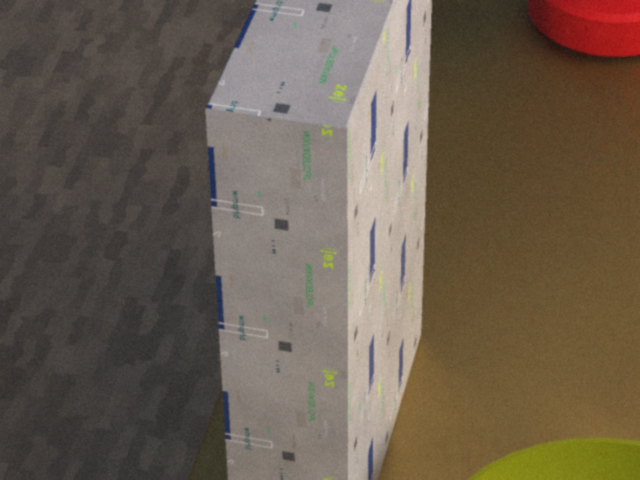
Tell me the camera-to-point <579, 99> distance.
1.31 m
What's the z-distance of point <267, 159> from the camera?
0.85 m
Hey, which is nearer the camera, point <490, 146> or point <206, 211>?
point <490, 146>
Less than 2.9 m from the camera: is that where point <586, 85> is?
yep
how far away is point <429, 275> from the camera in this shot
1.18 m
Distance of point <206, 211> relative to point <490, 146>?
1.41 m
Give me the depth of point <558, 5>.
1.33 m
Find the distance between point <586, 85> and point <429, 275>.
0.21 m
